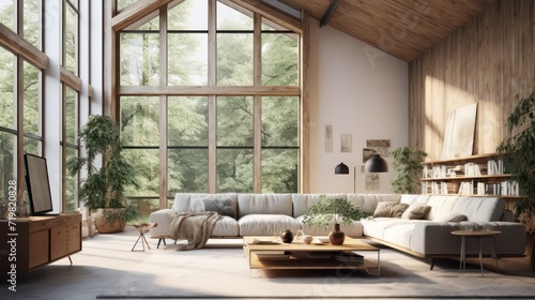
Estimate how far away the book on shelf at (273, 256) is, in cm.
665.6
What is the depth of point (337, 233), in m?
6.79
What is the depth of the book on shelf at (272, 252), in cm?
696.3
